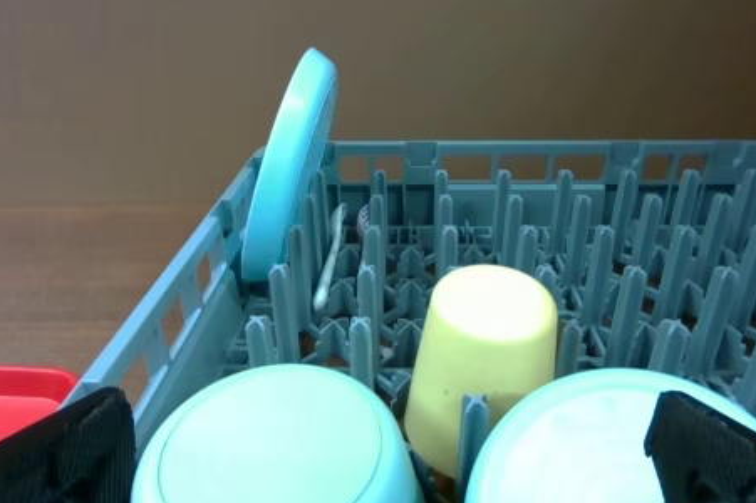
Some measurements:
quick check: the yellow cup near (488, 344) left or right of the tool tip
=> right
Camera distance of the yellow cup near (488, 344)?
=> 22.9 centimetres
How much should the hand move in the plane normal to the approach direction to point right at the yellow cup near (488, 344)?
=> 4.0 centimetres right and 7.3 centimetres down
